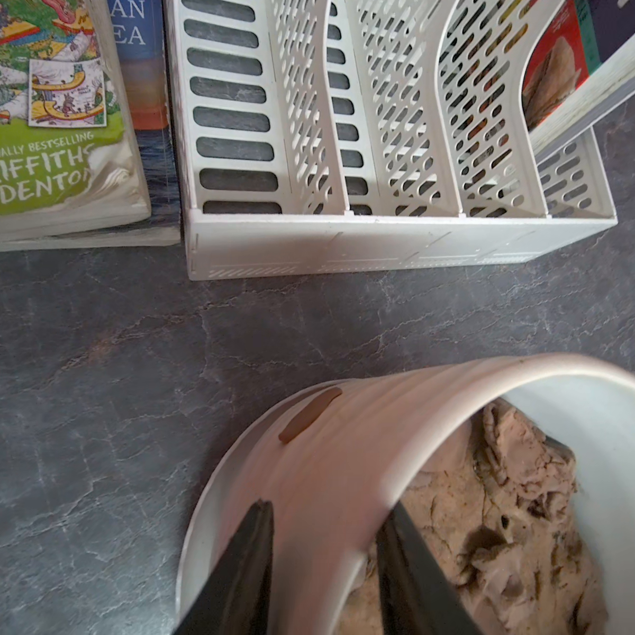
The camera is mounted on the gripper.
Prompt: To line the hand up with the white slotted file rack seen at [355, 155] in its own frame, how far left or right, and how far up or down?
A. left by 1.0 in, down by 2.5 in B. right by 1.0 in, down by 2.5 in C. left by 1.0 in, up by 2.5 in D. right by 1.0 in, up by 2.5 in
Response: D

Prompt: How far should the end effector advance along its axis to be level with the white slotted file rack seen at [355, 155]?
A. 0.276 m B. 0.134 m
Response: A

